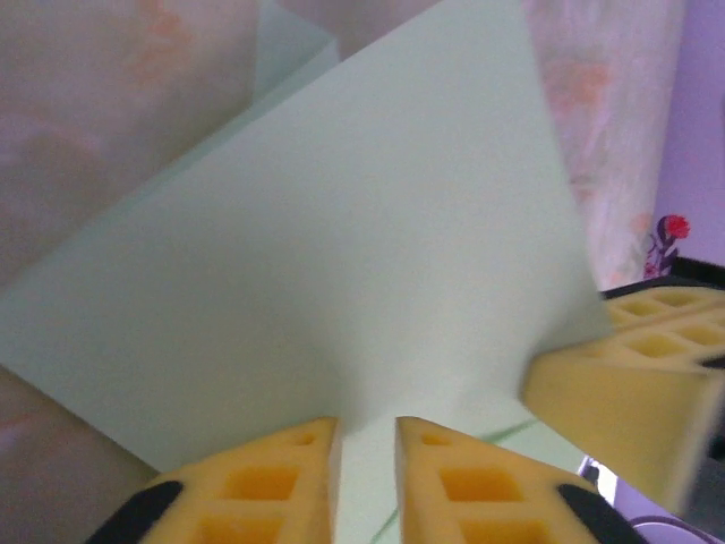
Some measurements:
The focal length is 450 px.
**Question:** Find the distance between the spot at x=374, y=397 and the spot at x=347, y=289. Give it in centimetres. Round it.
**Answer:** 3cm

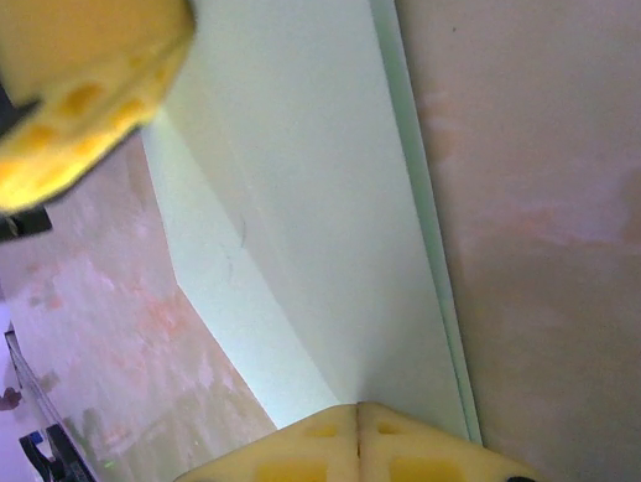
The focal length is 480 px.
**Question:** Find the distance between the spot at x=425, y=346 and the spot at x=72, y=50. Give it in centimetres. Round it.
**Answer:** 8cm

